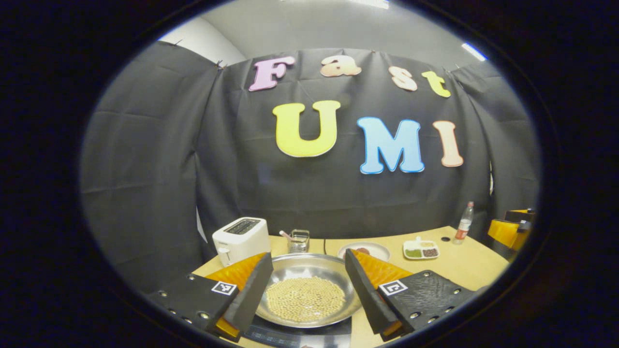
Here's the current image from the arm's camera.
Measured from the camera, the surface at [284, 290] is 0.312 m away.
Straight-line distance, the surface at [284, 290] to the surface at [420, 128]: 1.082 m.
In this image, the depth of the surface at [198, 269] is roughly 0.356 m.
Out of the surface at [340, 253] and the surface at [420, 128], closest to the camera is the surface at [340, 253].
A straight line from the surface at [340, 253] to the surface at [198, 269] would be 0.582 m long.
